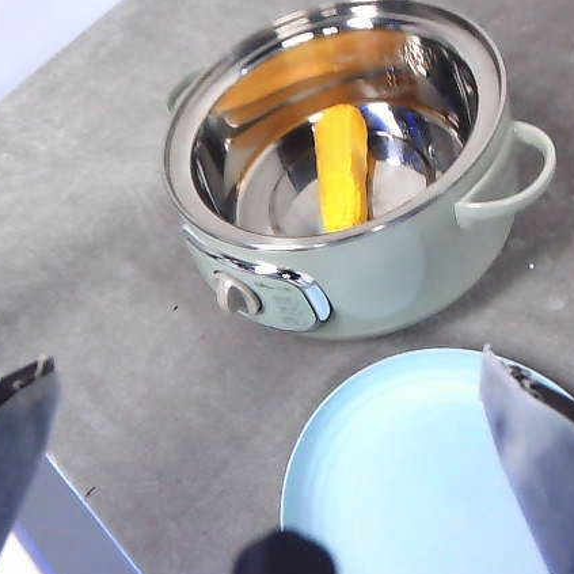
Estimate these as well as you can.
If the camera swivels sideways, in which direction, right or left, is the light-blue plate at (395, 481) lost before it is ever centred?
A. right
B. left
B
Quick one, camera's view: which side of the corn is farther from the gripper, right or left?
A. right
B. left
A
